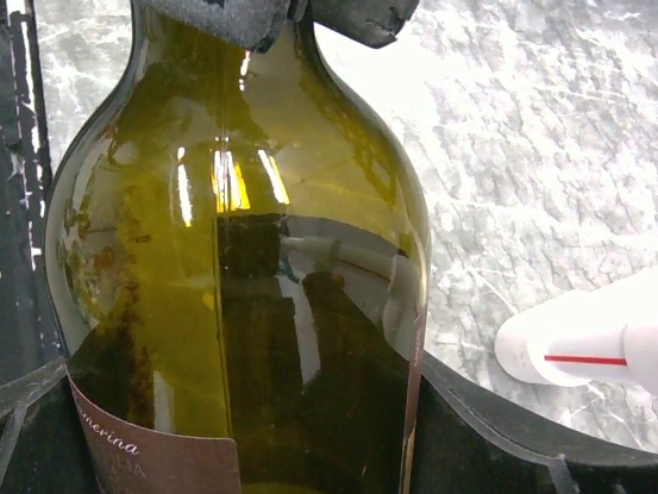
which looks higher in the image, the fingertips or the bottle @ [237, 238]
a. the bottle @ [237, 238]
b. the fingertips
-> a. the bottle @ [237, 238]
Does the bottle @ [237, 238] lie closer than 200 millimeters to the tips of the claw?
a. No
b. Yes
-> b. Yes
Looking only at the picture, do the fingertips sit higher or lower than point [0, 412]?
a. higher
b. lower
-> a. higher
